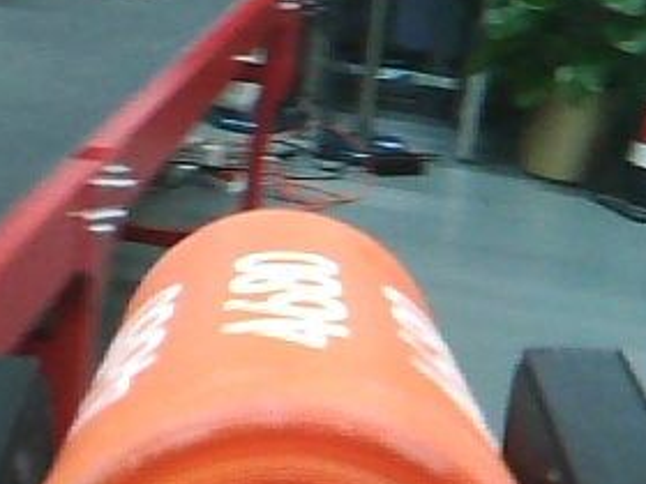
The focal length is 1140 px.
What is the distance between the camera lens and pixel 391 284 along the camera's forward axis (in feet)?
0.437

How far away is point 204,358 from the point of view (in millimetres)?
104

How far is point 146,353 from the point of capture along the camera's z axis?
0.114 meters

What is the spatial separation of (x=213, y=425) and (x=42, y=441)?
0.086 feet

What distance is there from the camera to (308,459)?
0.290 ft

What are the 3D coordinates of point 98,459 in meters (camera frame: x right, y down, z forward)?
(-0.017, 0.017, 0.091)

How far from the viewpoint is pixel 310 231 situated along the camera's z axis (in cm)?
14.4

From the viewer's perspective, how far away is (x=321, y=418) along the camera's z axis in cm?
8.9

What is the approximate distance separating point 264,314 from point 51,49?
1.291m

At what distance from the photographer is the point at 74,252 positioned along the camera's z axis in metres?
1.117

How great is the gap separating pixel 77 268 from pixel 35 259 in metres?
0.139

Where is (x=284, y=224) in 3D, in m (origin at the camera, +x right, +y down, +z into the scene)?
(-0.005, -0.002, 0.146)

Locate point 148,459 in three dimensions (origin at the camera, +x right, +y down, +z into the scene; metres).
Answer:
(-0.013, 0.016, 0.088)

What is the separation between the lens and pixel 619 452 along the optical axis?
0.097m

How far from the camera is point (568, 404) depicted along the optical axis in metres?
0.102
